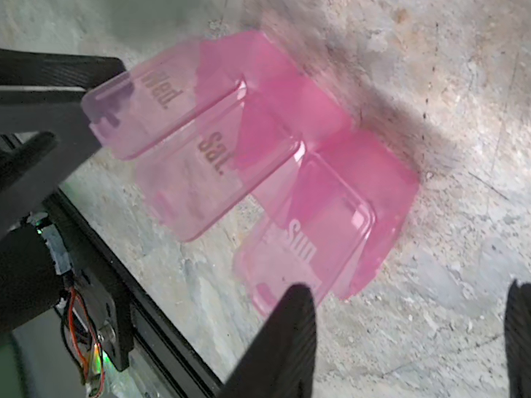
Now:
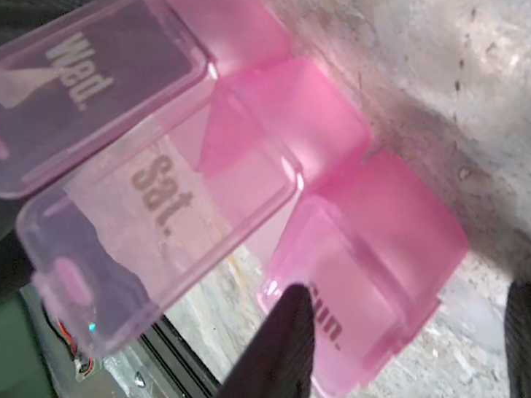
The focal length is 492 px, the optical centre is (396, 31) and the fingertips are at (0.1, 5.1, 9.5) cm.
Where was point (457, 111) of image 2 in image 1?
[424, 132]
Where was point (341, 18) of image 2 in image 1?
[349, 71]
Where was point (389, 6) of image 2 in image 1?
[381, 63]
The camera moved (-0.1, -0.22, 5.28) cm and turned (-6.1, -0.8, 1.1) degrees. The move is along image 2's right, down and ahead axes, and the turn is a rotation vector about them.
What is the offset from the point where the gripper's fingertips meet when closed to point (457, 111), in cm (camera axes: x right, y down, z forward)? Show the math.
Match in image 1: (424, 132)
Lens distortion: small, but non-square pixels can throw off triangulation
Estimated depth ≈ 9.3 cm
Right of the camera = (x - centre x) * depth / focal length = (457 - 396) * 9.3 / 492 = 1.2 cm
Down from the camera = (y - centre y) * depth / focal length = (111 - 31) * 9.3 / 492 = 1.5 cm
From the fingertips = (right, down, depth) - fingertips = (1.2, 1.5, 9.3) - (0.1, 5.1, 9.5) = (1.1, -3.6, -0.2) cm
Between the fingers? no
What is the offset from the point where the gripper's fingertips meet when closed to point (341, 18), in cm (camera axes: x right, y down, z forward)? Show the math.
Match in image 1: (349, 71)
Lens distortion: small
Without the rotation = (349, 71) rotated by (6.1, 0.8, -1.1) degrees = (356, 19)
Shift in x = 356 - 341 = 15 px
Pixels from centre = 356 - 396 = -40 px
Depth = (focal length * move right - pixels from centre * move ahead) / shift = (492 * (-0.1) - (-40) * 5.28) / 15 = (-49.2 - (-211.2)) / 15 = 162 / 15 = 10.8 cm
Right of the camera = (x - centre x) * depth / focal length = (341 - 396) * 10.8 / 492 = -1.2 cm
Down from the camera = (y - centre y) * depth / focal length = (18 - 31) * 10.8 / 492 = -0.3 cm
From the fingertips = (right, down, depth) - fingertips = (-1.2, -0.3, 10.8) - (0.1, 5.1, 9.5) = (-1.3, -5.4, 1.3) cm
Between the fingers? no
